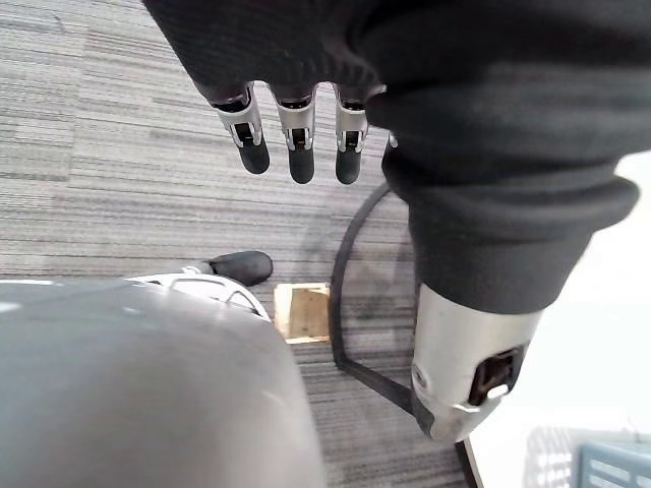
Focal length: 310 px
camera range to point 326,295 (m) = 0.60
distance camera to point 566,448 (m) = 0.28
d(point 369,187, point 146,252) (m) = 0.44
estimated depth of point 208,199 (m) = 0.57
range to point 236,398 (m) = 0.10
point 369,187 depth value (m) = 0.65
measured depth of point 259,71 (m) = 0.09
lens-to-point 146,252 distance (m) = 0.53
